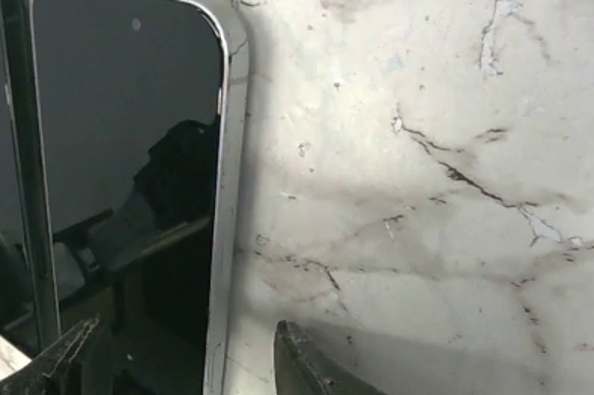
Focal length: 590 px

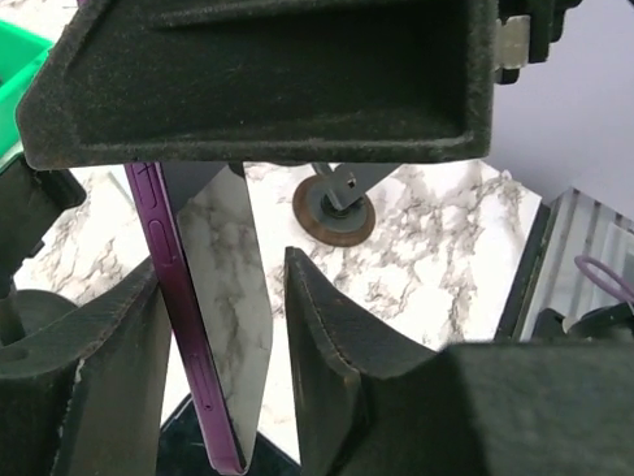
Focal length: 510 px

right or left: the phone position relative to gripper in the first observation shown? Left.
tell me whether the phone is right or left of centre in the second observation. Left.
